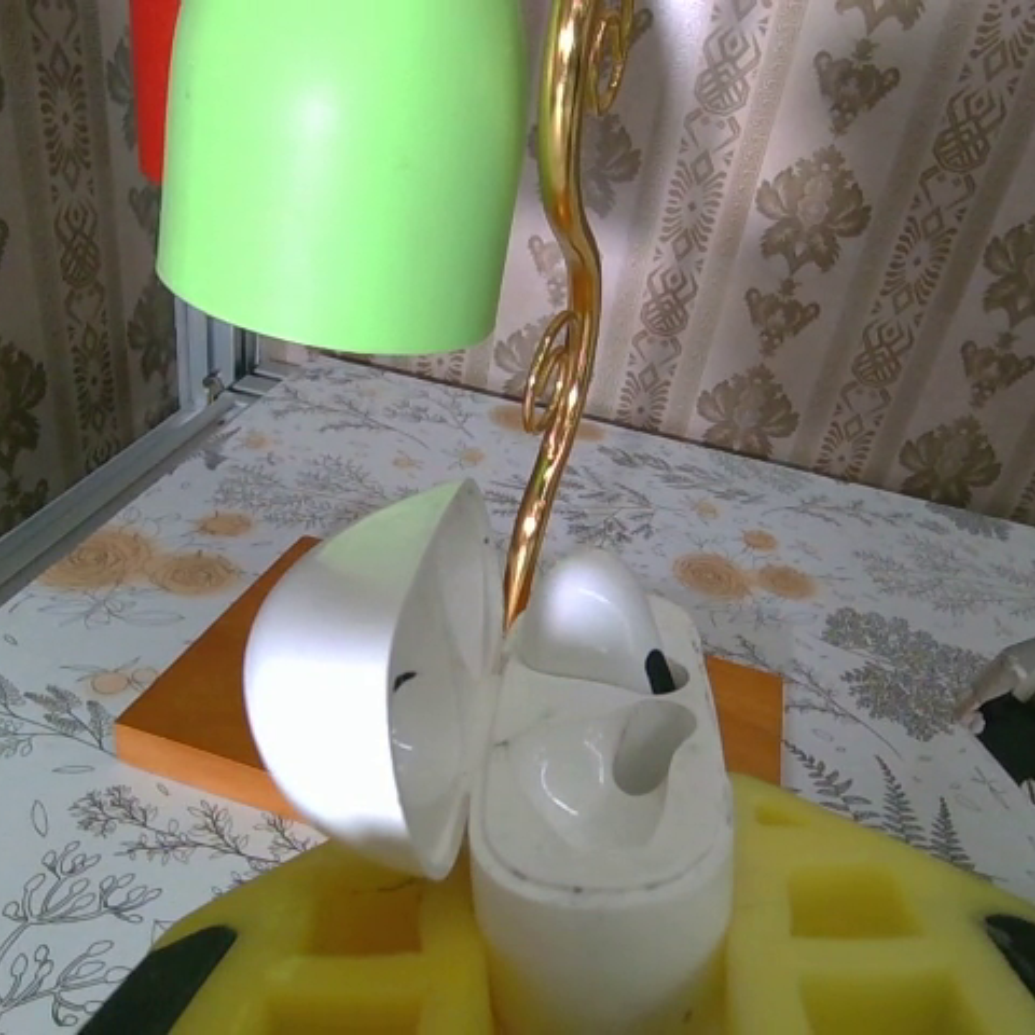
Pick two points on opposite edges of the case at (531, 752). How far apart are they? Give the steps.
Real size: about 4.4 cm
Edge pixels: (327, 542), (719, 945)
Size in the image = sqrt((719 - 327)^2 + (945 - 542)^2) = 562 px
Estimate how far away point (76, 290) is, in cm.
44.1
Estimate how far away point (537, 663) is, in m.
0.079
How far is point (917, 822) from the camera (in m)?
0.316
